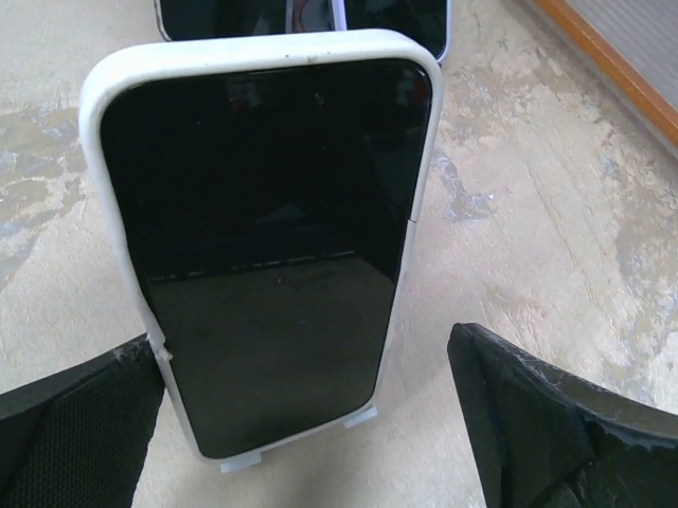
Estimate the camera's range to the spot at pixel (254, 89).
86 mm.
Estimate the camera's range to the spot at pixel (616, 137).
313 mm.
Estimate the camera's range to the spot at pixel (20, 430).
77 mm.
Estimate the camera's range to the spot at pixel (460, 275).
250 mm.
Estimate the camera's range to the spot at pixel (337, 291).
132 mm.
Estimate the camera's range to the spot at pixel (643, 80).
308 mm.
